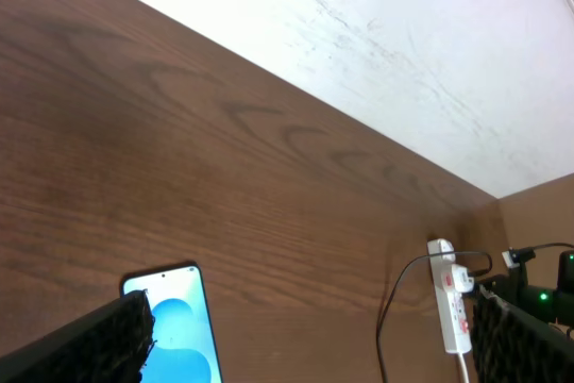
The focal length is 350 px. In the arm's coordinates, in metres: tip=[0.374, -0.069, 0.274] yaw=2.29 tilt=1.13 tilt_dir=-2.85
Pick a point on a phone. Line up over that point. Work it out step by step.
Phone: pixel (182, 361)
Going straight down, the gripper lands at: (90, 358)
Error right in the picture ≈ 0.073 m
Error up in the picture ≈ 0.001 m
Picture right, in the arm's axes = (cos(yaw), sin(yaw)) = (cos(2.29), sin(2.29)) = (-0.659, 0.752)
Picture up, in the arm's axes = (-sin(yaw), cos(yaw)) = (-0.752, -0.659)
Move = error right × picture right + error up × picture up = 0.073 × (-0.659, 0.752) + 0.001 × (-0.752, -0.659) = (-0.049, 0.054) m
Goal = tip + move = (0.374, -0.069) + (-0.049, 0.054) = (0.325, -0.015) m
Length of the move = √((-0.049)² + 0.054²) = 0.073 m
Lined up before the move (within 0.02 m)? 0.073 ≥ 0.02, so no
